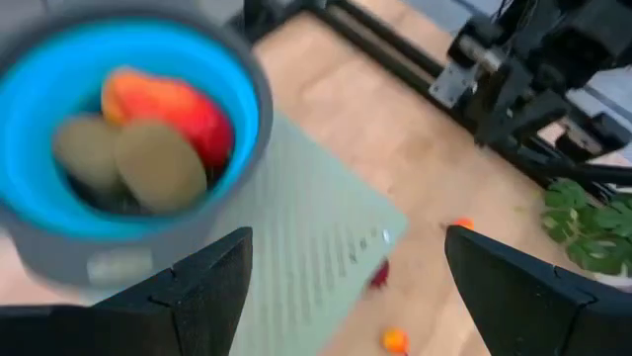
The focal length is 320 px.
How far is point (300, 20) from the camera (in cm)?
59.6
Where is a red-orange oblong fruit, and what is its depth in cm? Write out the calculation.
Position in the image: (163, 102)
Edge pixels: (106, 80), (232, 145)
Size in pixels = sqrt((232 - 106)**2 + (145 - 80)**2) = 142 px
Real size ~ 11.4 cm
Distance from the camera = focal length * real size / size in pixels = 320 * 11.4 / 142 = 25.7 cm
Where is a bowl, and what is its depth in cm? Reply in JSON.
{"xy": [59, 248], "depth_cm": 17.4}
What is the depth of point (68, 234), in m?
0.178
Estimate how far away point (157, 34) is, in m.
0.271
